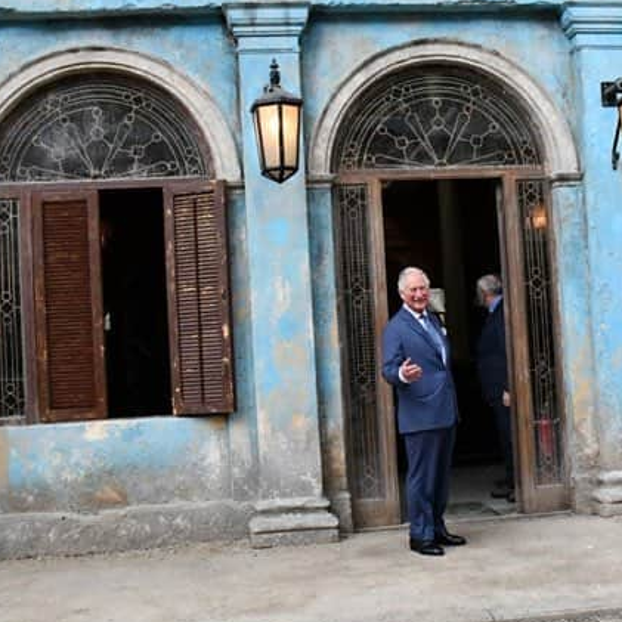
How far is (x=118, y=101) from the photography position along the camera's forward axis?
25.8 feet

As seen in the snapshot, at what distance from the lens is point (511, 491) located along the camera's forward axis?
852 cm

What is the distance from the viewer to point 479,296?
8732 mm

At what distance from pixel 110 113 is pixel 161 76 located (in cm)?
48

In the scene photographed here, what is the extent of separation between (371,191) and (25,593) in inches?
142

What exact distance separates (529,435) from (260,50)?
346 cm

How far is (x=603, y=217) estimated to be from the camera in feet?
25.5

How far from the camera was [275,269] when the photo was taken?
7524mm

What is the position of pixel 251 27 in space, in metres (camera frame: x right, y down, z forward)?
(-0.42, -2.04, 7.63)

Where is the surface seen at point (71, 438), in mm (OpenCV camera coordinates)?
(-1673, 891, 7625)

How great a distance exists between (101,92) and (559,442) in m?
4.28

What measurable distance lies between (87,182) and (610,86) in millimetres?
3856

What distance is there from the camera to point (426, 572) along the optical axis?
640 centimetres

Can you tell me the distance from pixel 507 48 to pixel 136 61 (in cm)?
276

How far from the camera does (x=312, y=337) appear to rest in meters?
7.54

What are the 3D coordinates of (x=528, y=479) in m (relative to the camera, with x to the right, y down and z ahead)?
(1.63, 1.27, 7.90)

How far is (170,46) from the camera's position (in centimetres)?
779

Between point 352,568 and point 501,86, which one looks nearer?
point 352,568

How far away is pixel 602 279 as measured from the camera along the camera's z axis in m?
7.73
